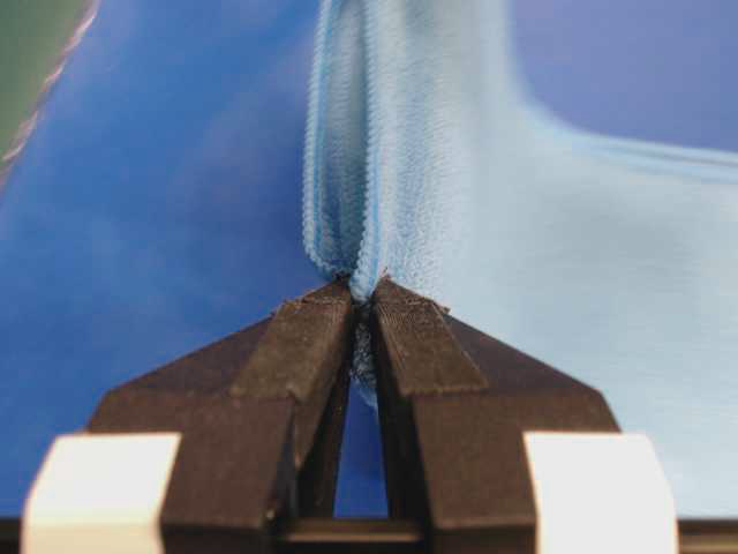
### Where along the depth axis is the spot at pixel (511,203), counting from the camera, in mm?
About 241 millimetres.

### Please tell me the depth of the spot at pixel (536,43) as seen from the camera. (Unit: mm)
I'd estimate 275 millimetres.

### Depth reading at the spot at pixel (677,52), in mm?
I'd say 265 millimetres.

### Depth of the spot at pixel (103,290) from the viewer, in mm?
Approximately 266 millimetres.

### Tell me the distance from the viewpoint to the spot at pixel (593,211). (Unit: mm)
240 millimetres, roughly.

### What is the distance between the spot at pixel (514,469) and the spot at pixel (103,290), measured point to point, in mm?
Approximately 225 millimetres.

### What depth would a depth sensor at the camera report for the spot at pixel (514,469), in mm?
I'd say 68 millimetres.

